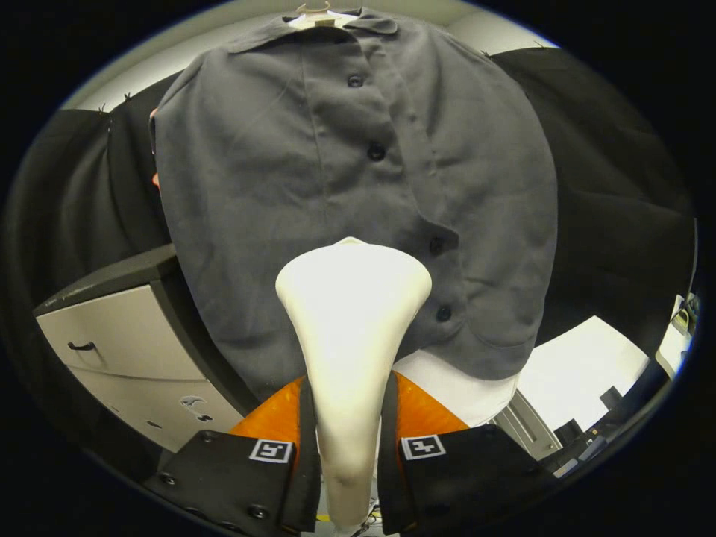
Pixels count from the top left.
[request] What's the as-the-crow-flies distance from the hanging grey buttoned shirt near (282, 194) to the point at (171, 206)? Answer in mm. No need to be exact. Digits only.
[reply] 115
[request] From the camera, how far is the hanging grey buttoned shirt near (282, 194)? Answer in mm. No need to be exact. Digits only.
[reply] 194
[request] I want to know how far the point at (306, 405) is from the camera. Answer in mm. No need to be exact. Digits only.
[reply] 98
[request] From this vantage point, how far off is the point at (276, 185)? Answer in mm. No need to be exact. Digits only.
[reply] 191
[request] The point at (171, 206) or the point at (243, 365): which one is nearer the camera?
[reply] point at (171, 206)
[request] distance from camera to the point at (378, 244)? Answer in mm. No need to be exact. Digits only.
[reply] 199
